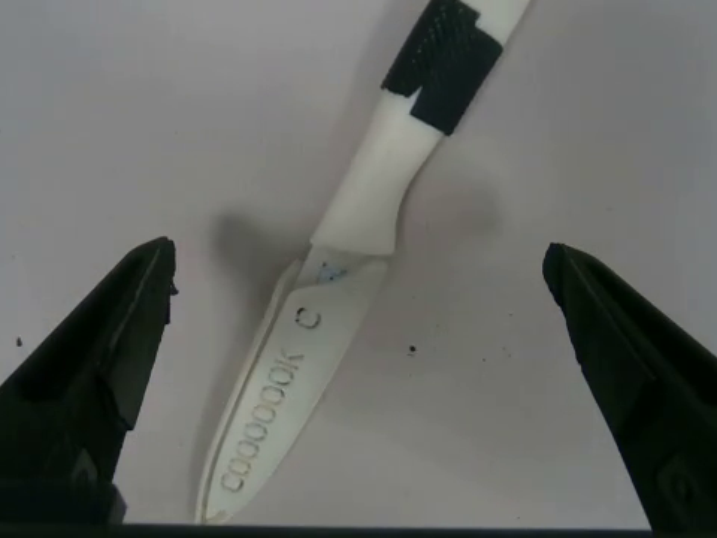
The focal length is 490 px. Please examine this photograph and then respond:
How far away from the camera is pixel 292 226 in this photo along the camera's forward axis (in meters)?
0.15

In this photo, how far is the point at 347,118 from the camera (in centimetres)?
14.4

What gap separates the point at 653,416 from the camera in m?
0.09

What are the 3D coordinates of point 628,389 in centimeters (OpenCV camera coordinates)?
(5.0, 2.2, 9.3)

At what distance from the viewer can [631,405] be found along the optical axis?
9.2 cm

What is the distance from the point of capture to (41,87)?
0.15m

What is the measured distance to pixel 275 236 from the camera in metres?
0.15

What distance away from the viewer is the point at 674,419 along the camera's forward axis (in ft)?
0.27

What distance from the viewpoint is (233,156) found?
0.15m

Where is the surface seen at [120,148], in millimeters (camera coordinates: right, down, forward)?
(-77, -39, 153)

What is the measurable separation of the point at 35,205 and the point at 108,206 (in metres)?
0.03

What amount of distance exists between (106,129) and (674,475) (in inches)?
6.69
